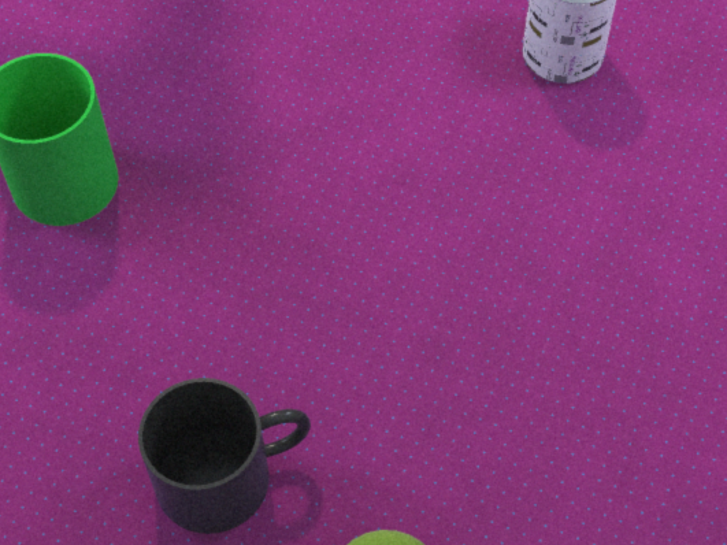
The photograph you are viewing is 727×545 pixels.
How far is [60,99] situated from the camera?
113.2cm

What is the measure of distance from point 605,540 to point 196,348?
1.151ft

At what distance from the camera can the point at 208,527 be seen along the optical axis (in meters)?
0.98

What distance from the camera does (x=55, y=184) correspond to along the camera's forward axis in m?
1.09

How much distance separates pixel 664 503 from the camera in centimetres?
99.9

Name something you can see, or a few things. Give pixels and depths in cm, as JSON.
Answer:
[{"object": "mug", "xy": [208, 451], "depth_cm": 102.0}]

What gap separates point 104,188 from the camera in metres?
1.13

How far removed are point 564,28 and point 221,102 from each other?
1.015ft

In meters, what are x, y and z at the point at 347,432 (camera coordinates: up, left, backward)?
(-0.123, 0.013, -1.032)

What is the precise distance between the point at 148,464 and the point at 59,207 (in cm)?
28.1

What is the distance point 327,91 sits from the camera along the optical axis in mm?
1211

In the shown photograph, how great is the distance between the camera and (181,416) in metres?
1.00

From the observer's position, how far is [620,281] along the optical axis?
3.616 feet

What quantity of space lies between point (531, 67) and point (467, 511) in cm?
42.9

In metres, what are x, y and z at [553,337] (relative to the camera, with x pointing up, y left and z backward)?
(-0.052, -0.152, -1.075)
